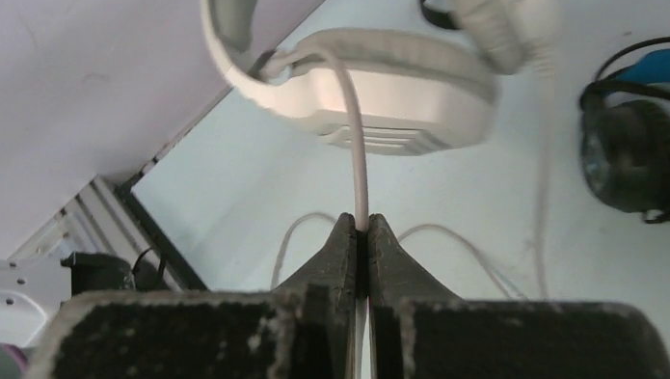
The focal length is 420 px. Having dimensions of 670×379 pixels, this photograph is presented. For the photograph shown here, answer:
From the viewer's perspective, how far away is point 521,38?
0.189 meters

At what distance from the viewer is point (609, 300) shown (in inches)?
14.20

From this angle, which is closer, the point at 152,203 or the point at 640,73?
the point at 640,73

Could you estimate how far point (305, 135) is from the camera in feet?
1.901

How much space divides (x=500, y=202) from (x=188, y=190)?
425 mm

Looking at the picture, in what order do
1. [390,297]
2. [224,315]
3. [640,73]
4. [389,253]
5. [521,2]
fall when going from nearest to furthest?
[224,315], [390,297], [389,253], [521,2], [640,73]

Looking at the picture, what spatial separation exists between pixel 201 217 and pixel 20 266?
0.228m

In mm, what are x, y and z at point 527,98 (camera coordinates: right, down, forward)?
(233, -110, 481)

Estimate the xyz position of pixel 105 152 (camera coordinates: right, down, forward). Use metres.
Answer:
(-0.363, -0.059, 0.681)

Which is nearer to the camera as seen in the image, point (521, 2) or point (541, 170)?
point (521, 2)

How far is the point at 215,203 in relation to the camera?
580mm

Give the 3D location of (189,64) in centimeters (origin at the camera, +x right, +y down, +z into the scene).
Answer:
(-23.8, -20.6, 69.0)

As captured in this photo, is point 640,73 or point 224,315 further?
point 640,73

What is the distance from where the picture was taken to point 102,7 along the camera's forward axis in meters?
0.567

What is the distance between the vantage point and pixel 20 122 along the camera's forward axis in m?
0.583

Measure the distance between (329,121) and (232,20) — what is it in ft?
0.342

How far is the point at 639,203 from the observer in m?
0.337

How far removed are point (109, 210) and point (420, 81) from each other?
1.973 feet

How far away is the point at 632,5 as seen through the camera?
0.486 meters

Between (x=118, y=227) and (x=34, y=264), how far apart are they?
0.835 ft

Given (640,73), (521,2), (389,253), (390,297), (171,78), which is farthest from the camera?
(171,78)

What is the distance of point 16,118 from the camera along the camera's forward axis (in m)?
0.576

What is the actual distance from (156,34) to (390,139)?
559mm
